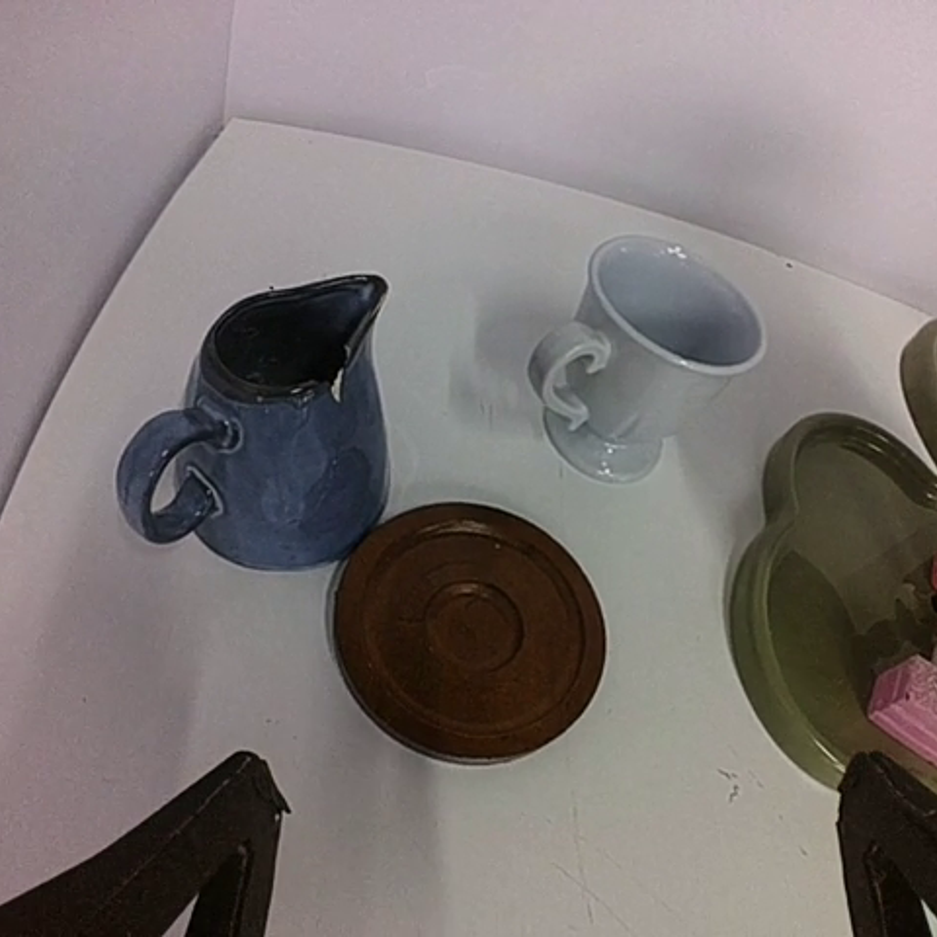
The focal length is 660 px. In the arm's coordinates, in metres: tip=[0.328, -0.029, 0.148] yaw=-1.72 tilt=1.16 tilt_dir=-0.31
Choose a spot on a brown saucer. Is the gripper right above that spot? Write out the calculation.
Brown saucer: at (471, 643)
Going straight down, the gripper lands at: (419, 859)
Error right in the picture ≈ 0.012 m
Error up in the picture ≈ 0.085 m
Picture right, in the arm's axes = (cos(yaw), sin(yaw)) = (cos(-1.72), sin(-1.72)) = (-0.149, -0.989)
Picture up, in the arm's axes = (-sin(yaw), cos(yaw)) = (0.989, -0.149)
Move = error right × picture right + error up × picture up = 0.012 × (-0.149, -0.989) + 0.085 × (0.989, -0.149) = (0.082, -0.025) m
New position = tip + move = (0.328, -0.029) + (0.082, -0.025) = (0.410, -0.054) m
Distance to move = √(0.082² + (-0.025)²) = 0.086 m
Lined up (within 0.02 m)? 0.086 ≥ 0.02, so no
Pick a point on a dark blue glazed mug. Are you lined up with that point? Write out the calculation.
Dark blue glazed mug: at (276, 448)
Going straight down, the gripper lands at: (419, 859)
Error right in the picture ≈ -0.072 m
Error up in the picture ≈ 0.115 m
Picture right, in the arm's axes = (cos(yaw), sin(yaw)) = (cos(-1.72), sin(-1.72)) = (-0.149, -0.989)
Picture up, in the arm's axes = (-sin(yaw), cos(yaw)) = (0.989, -0.149)
Move = error right × picture right + error up × picture up = -0.072 × (-0.149, -0.989) + 0.115 × (0.989, -0.149) = (0.124, 0.054) m
New position = tip + move = (0.328, -0.029) + (0.124, 0.054) = (0.452, 0.025) m
Distance to move = √(0.124² + 0.054²) = 0.135 m
Lined up (within 0.02 m)? 0.135 ≥ 0.02, so no
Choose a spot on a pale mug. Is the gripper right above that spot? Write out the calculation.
Pale mug: at (688, 330)
Going straight down, the gripper lands at: (419, 859)
Error right in the picture ≈ 0.092 m
Error up in the picture ≈ 0.232 m
Picture right, in the arm's axes = (cos(yaw), sin(yaw)) = (cos(-1.72), sin(-1.72)) = (-0.149, -0.989)
Picture up, in the arm's axes = (-sin(yaw), cos(yaw)) = (0.989, -0.149)
Move = error right × picture right + error up × picture up = 0.092 × (-0.149, -0.989) + 0.232 × (0.989, -0.149) = (0.216, -0.126) m
New position = tip + move = (0.328, -0.029) + (0.216, -0.126) = (0.544, -0.155) m
Distance to move = √(0.216² + (-0.126)²) = 0.250 m
Lined up (within 0.02 m)? 0.250 ≥ 0.02, so no
